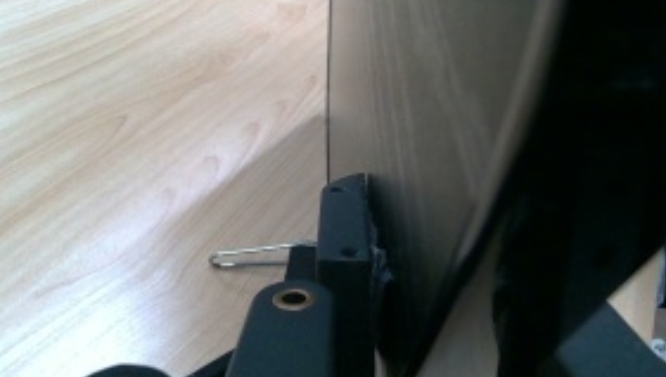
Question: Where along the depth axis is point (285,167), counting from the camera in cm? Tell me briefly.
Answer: About 37.3 centimetres from the camera.

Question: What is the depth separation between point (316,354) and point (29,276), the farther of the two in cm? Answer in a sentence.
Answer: It's 20.3 centimetres deeper.

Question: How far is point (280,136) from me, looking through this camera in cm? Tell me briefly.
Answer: About 39.0 centimetres from the camera.

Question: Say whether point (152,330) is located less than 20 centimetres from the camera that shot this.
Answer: No.

